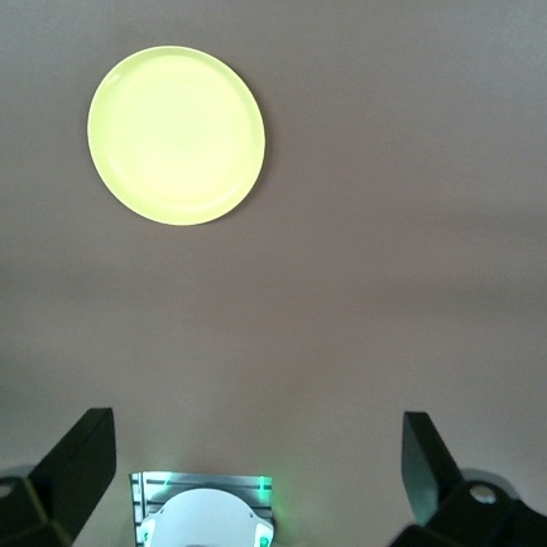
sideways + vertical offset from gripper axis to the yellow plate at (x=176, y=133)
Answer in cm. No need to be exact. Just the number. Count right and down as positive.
-11, -14

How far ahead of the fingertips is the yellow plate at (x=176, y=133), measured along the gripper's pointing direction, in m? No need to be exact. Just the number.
0.38

